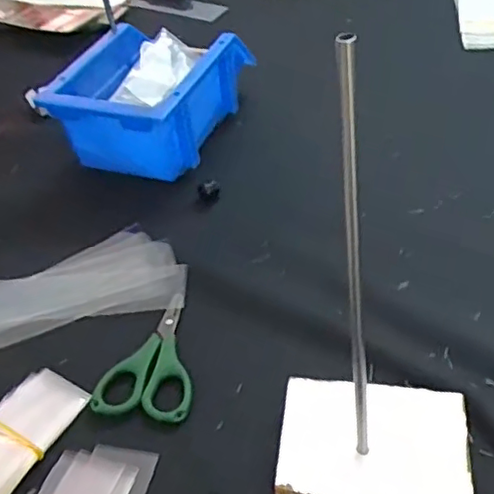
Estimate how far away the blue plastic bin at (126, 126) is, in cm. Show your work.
Endpoints: (34, 101), (238, 101)
Physical span ≈ 18.8 cm
Span in pixels = 238 - 34 = 204 px
Focal length ≈ 610 px
Depth = focal length × physical span / span in pixels = 610 × 18.8 / 204 = 56.2 cm
